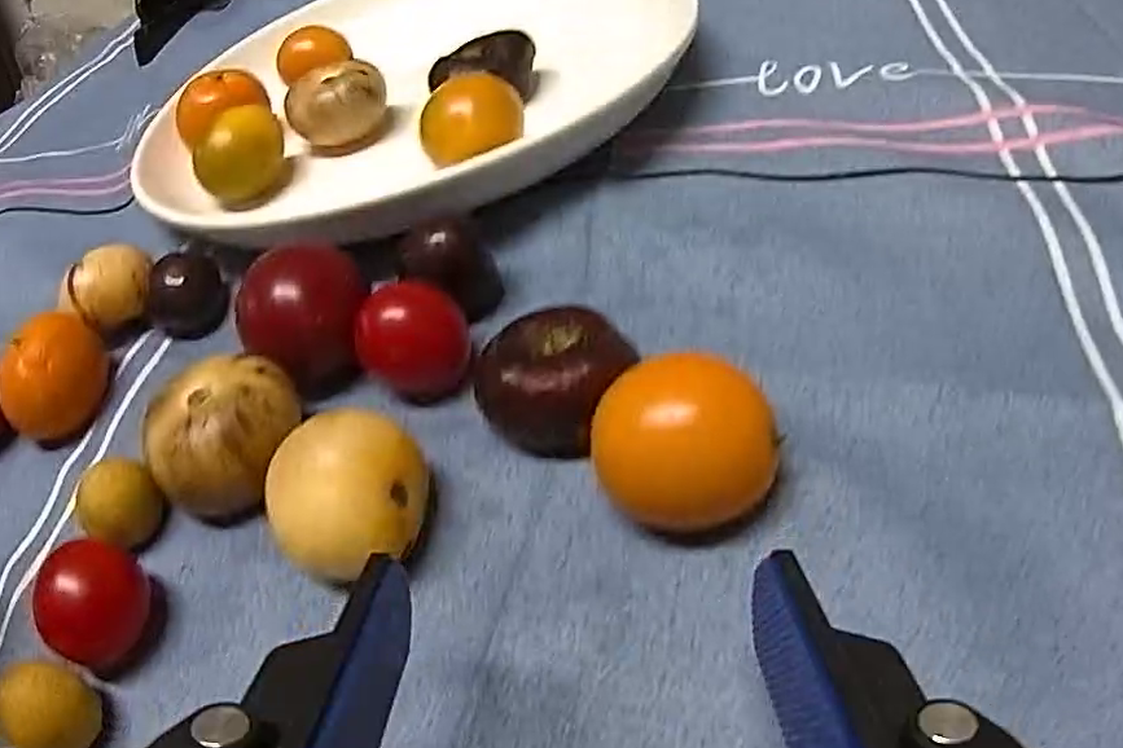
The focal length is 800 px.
If a visual-servo error is the pale round fruit at pixel (347, 485)'s pixel position minus the orange at pixel (685, 432)'s, does the x part of that error point left or right? Answer: left
If y increases upward from the bottom of the image, is the y of the dark wrinkled fruit at pixel (505, 53) minus the y of the pale round fruit at pixel (347, 485) positive or negative? Answer: positive
In a nearest-first ordering of the dark wrinkled fruit at pixel (505, 53) and the orange at pixel (685, 432) by distance from the camera, would placing the orange at pixel (685, 432) second be wrong or correct? Answer: wrong
Which side of the orange at pixel (685, 432) is the inner side, facing the pale round fruit at pixel (347, 485), in the image, left or right? Answer: left
Reading the image from its top edge downward, does the pale round fruit at pixel (347, 485) come before the dark wrinkled fruit at pixel (505, 53)? Answer: no
